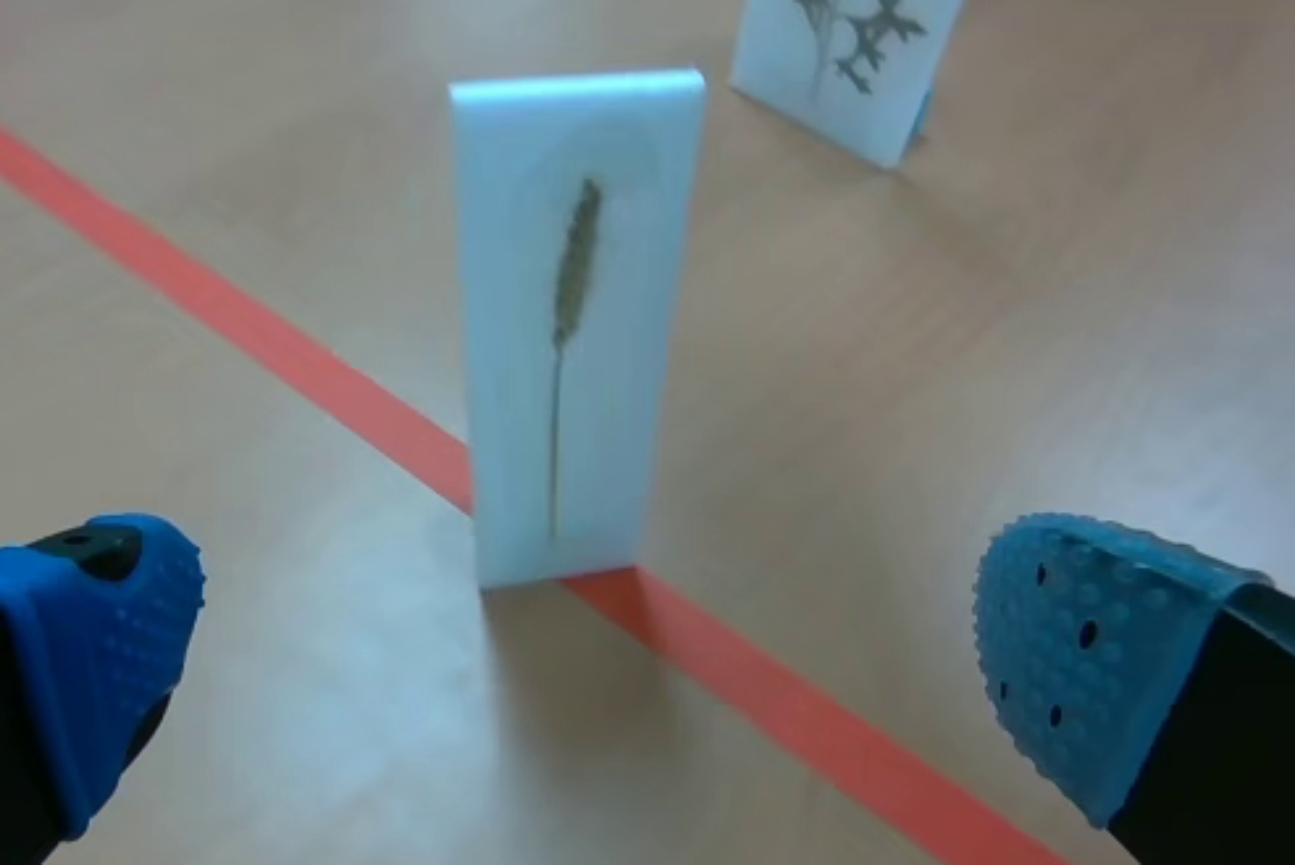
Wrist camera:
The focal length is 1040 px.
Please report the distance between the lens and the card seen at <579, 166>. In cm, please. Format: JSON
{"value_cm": 20.4}
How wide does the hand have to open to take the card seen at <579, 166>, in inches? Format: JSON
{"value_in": 1.9}
